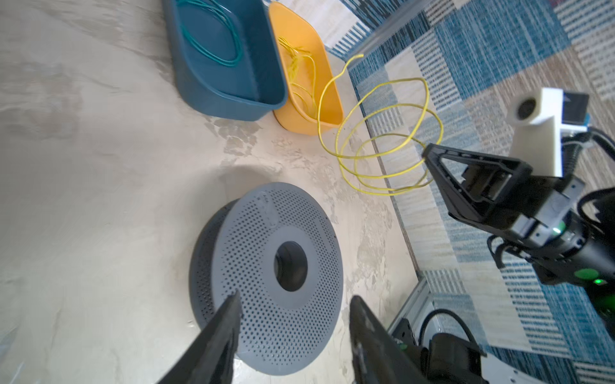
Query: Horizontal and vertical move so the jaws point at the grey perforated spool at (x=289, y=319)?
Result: 0.5 cm left; 14.4 cm down.
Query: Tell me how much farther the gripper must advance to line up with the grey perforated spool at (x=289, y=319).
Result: 9.1 cm.
